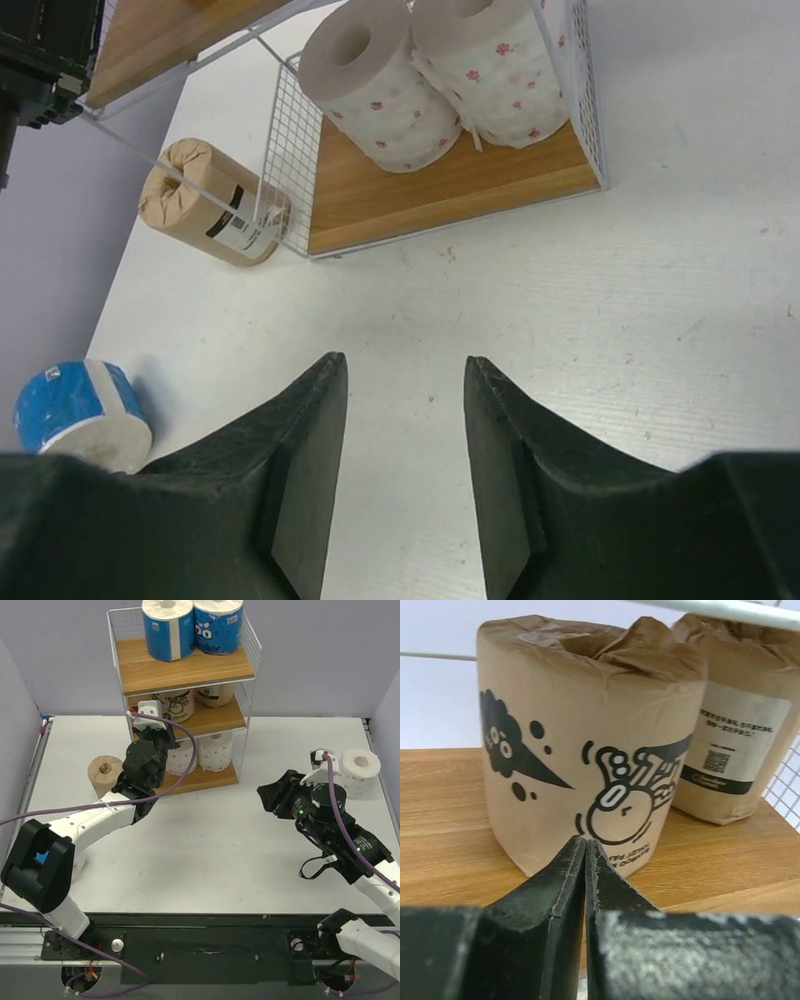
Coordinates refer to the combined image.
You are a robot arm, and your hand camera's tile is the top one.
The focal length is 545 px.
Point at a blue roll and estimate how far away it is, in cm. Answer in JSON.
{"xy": [83, 413], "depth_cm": 52.8}
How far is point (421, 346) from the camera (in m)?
0.465
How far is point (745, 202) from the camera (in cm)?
37.2
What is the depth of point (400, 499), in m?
0.428
